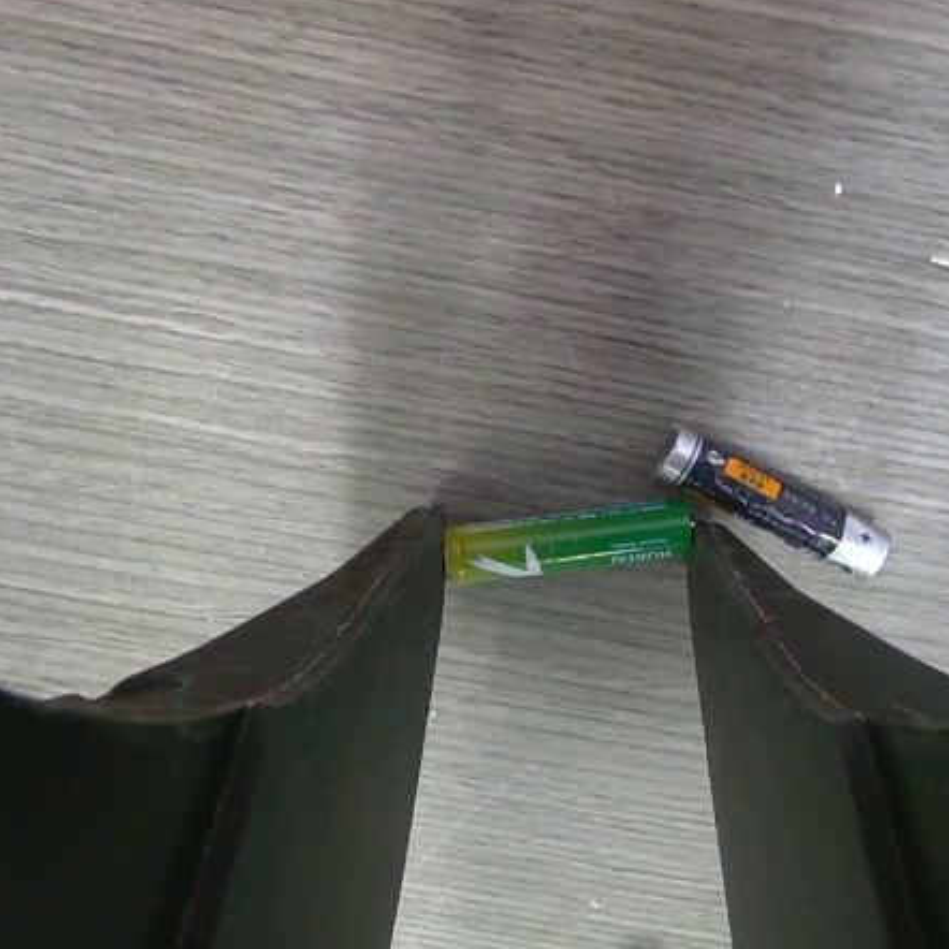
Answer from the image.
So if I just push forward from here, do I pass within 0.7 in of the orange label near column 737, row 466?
No.
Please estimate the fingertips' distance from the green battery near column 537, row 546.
0.3 in.
